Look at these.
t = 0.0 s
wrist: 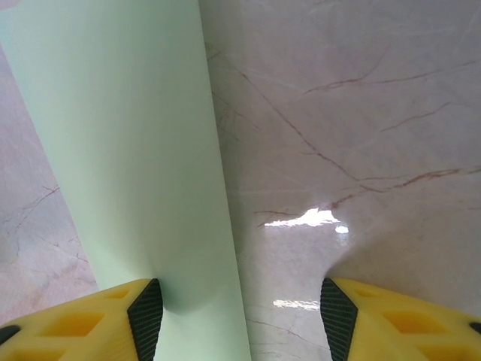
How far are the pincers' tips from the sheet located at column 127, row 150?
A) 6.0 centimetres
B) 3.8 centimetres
A
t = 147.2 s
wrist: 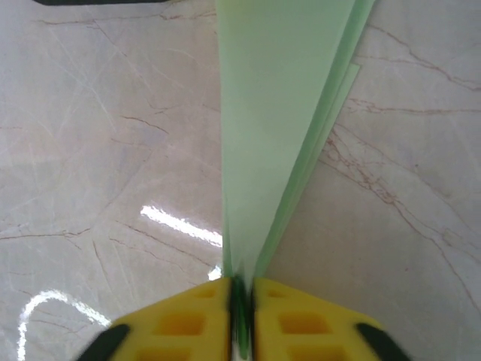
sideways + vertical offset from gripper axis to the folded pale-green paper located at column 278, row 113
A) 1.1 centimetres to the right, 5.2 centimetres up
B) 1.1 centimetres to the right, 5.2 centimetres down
A
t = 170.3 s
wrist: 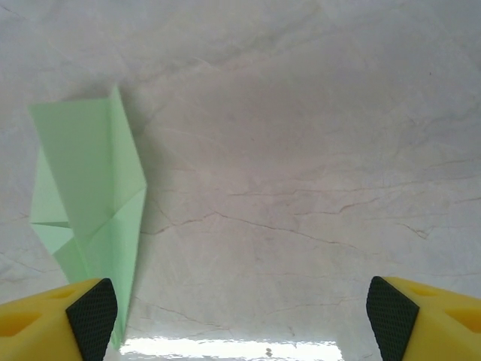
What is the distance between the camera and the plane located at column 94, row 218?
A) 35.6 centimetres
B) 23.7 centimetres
B
